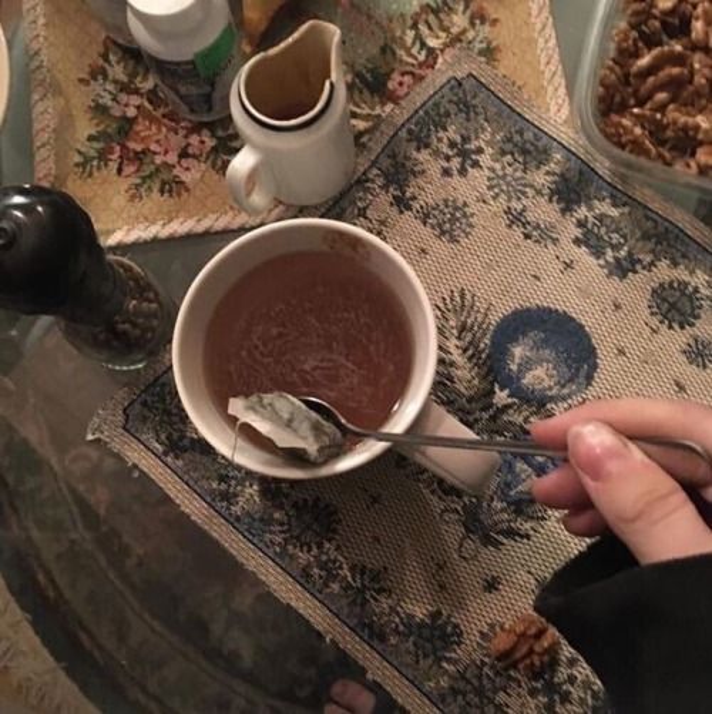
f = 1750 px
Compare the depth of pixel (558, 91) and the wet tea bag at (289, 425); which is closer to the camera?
the wet tea bag at (289, 425)

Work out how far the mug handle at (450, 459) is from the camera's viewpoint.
67.3 cm

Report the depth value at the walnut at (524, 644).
74.4 cm

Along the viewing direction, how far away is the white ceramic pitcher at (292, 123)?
73.5 cm

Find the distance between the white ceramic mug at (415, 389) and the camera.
68.9 cm

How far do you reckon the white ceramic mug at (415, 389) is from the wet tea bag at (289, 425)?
5.3 cm

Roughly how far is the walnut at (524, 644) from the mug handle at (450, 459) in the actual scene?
11.5 cm

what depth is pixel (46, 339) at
79.0 cm

